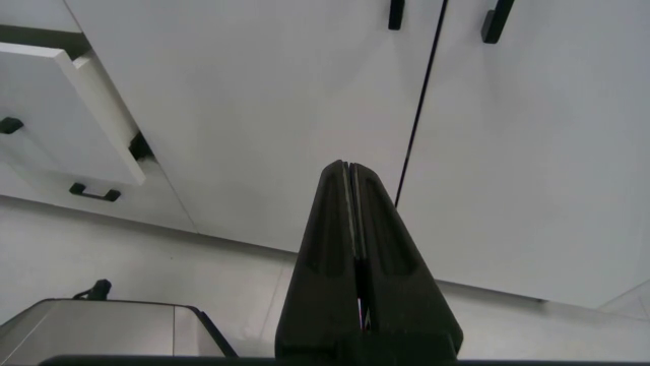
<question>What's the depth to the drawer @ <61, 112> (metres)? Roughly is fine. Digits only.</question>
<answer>0.46</answer>
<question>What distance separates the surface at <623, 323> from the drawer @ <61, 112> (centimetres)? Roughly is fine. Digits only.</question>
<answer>110</answer>
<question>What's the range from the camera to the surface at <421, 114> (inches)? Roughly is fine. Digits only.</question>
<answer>16</answer>
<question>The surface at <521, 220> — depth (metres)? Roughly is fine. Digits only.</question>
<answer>0.54</answer>
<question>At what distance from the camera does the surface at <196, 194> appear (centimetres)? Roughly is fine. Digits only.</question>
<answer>63</answer>
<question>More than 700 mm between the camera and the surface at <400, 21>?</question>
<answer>nope</answer>
